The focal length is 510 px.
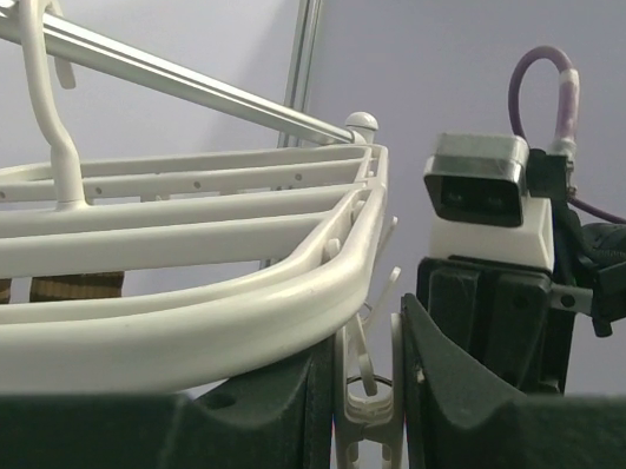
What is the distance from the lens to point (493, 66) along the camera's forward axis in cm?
76.1

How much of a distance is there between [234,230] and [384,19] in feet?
2.50

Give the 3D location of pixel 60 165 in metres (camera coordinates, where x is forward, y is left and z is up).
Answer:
(0.273, 0.126, 0.035)

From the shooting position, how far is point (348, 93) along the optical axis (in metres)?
0.88

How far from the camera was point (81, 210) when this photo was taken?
0.917 feet

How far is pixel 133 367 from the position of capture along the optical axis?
90mm

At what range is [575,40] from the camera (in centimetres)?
70.5

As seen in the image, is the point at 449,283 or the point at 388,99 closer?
the point at 449,283

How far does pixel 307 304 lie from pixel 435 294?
14.1cm

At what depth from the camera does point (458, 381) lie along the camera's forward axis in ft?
0.27

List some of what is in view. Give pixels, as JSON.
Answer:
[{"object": "white clip", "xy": [368, 409]}]

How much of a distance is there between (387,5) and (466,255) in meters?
0.73

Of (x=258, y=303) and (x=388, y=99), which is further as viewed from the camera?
(x=388, y=99)

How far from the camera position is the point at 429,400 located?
0.07 m

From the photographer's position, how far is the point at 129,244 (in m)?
0.20

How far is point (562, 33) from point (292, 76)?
43.4 cm

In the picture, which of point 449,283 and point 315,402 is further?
point 449,283

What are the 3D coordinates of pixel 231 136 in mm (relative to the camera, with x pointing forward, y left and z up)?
(815, 124, 154)
